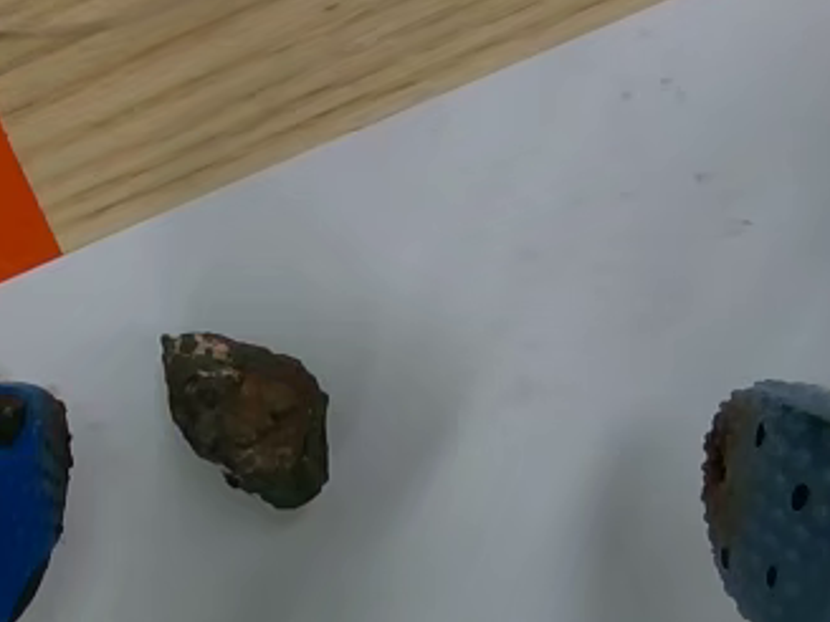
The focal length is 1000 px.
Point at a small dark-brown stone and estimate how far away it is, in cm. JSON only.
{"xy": [249, 418], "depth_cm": 12.5}
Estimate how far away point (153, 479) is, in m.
0.149
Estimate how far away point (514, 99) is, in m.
0.135
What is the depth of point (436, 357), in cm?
14.5
